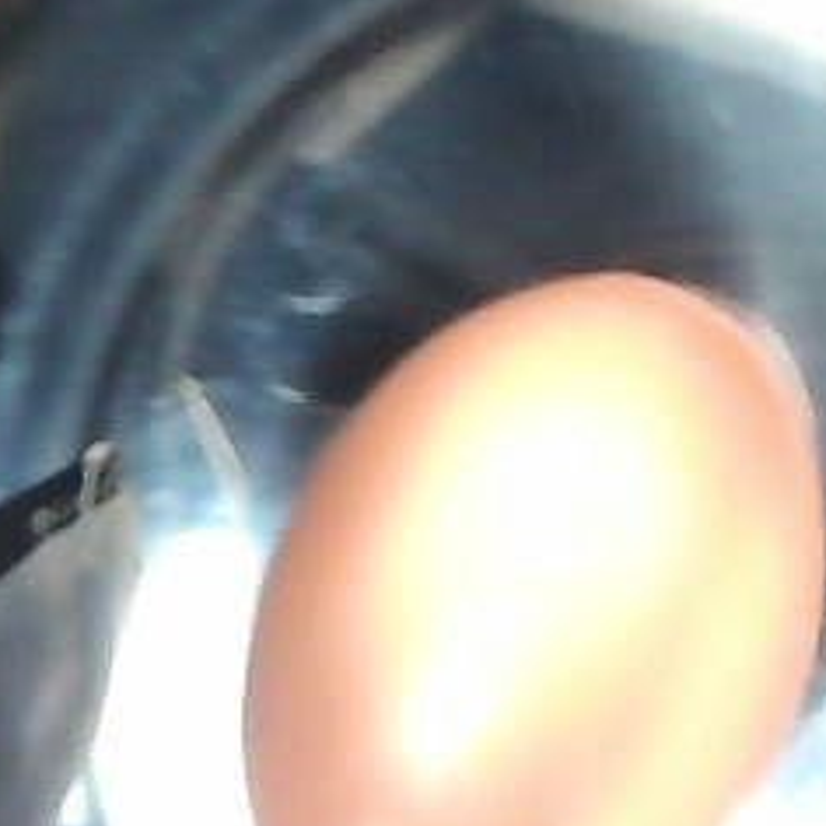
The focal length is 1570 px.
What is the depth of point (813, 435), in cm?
16.8
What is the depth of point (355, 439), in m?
0.119
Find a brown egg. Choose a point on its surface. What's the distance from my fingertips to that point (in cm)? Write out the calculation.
Where the fingertips would meet: at (596, 492), depth ≈ 13.4 cm
Brown egg: at (628, 596), depth ≈ 10.6 cm
Ahead = object depth − fingertip depth = 10.6 − 13.4 = -2.8 cm
Right of the fingertips ≈ 0.2 cm
Down from the fingertips ≈ 0.2 cm
Straight-line distance = √(ahead² + right² + down²) = √((-2.8)² + 0.2² + 0.2²) = 2.8 cm
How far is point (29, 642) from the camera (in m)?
0.111
